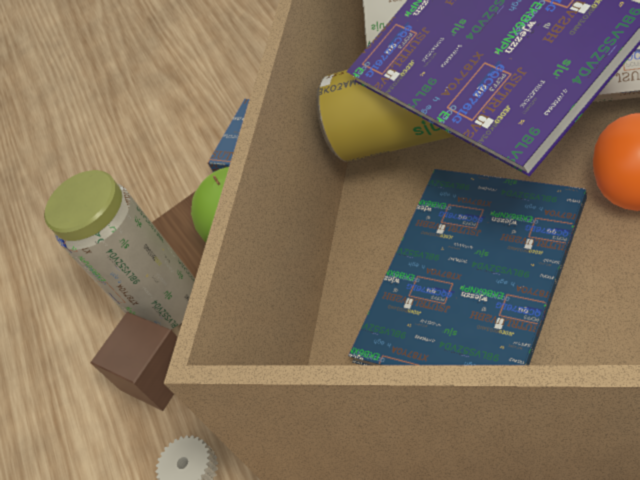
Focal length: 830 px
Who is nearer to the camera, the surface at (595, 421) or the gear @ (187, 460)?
the surface at (595, 421)
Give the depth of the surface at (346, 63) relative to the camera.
approximately 784 mm
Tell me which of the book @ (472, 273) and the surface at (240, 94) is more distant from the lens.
the surface at (240, 94)
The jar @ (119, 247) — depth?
approximately 633 mm
